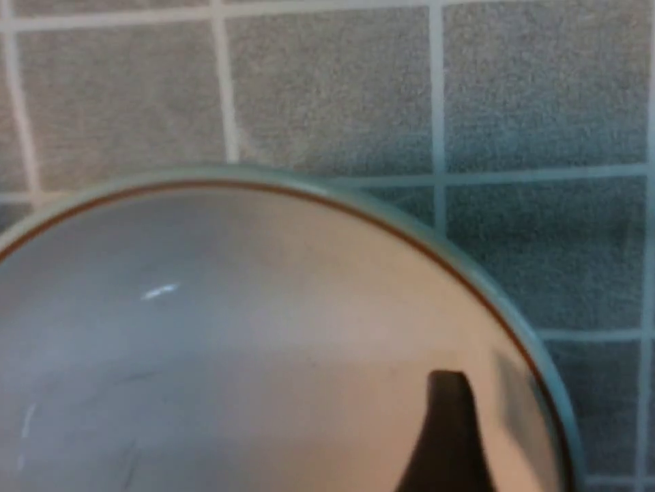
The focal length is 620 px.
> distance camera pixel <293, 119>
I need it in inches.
5.9in or so.
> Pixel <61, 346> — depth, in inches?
6.1in.
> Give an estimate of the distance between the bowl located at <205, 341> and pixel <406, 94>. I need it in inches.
I'd say 3.0in.
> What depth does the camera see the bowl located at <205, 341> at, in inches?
Maybe 6.1in.
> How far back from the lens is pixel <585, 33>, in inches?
Around 5.4in.
